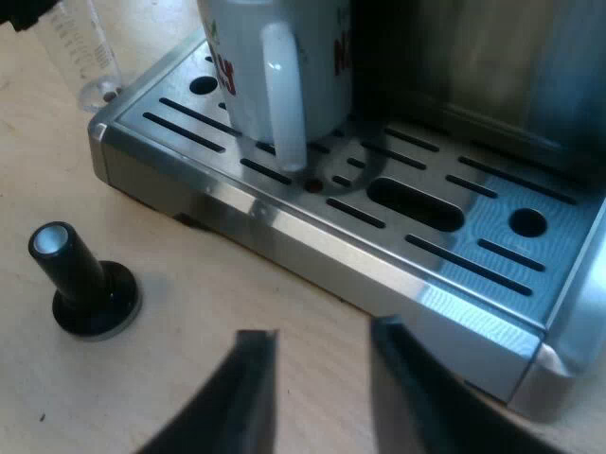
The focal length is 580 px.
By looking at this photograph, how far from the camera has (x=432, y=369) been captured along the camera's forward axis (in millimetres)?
90

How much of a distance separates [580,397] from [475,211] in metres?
0.111

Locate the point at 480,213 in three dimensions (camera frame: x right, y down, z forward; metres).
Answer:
(0.090, -0.013, 0.309)

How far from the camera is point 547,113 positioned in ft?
1.049

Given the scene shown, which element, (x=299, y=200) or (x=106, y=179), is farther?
(x=106, y=179)

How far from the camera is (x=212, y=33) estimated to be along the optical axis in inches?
11.72

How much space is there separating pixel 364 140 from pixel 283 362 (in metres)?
0.139

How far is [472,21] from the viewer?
0.304 metres

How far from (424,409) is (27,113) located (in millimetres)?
471

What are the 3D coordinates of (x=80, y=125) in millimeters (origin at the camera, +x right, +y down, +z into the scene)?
(-179, -87, 452)

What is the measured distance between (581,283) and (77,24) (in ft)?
1.176

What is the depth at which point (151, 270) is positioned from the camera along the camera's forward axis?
0.367 metres

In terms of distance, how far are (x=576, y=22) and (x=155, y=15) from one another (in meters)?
0.383

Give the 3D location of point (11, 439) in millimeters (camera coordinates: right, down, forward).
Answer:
(-159, 108, 310)

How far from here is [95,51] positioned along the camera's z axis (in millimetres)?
423

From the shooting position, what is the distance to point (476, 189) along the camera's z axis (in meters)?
0.322

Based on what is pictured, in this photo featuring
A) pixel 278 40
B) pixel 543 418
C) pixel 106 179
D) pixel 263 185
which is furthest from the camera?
pixel 106 179

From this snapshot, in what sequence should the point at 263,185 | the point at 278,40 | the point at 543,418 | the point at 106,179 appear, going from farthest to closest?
the point at 106,179 > the point at 263,185 > the point at 543,418 > the point at 278,40

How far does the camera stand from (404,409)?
8.3 cm

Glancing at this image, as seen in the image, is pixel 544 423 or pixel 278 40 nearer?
pixel 278 40

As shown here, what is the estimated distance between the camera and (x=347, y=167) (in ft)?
1.099

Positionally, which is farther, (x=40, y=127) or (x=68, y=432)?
(x=40, y=127)

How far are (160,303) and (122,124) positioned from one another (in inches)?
4.56
